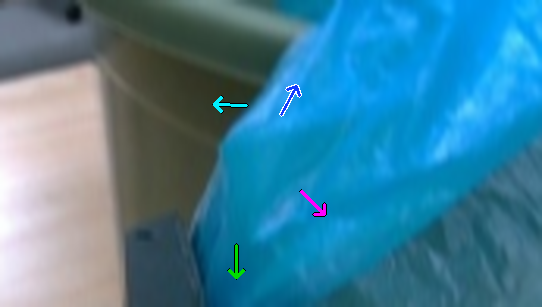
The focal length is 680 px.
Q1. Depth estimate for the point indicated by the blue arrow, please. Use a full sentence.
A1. In this image, the depth of the point indicated by the blue arrow is roughly 9.1 cm.

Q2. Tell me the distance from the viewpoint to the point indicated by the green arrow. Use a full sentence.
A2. Relative to the camera, the point indicated by the green arrow sits at a depth of 8.4 cm.

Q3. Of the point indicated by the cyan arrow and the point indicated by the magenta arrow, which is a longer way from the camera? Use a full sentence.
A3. Ranking the point indicated by the cyan arrow and the point indicated by the magenta arrow by depth, the farther comes out as the point indicated by the cyan arrow.

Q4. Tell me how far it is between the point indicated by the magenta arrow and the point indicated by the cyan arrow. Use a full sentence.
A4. The distance from the point indicated by the magenta arrow to the point indicated by the cyan arrow is 7.3 cm.

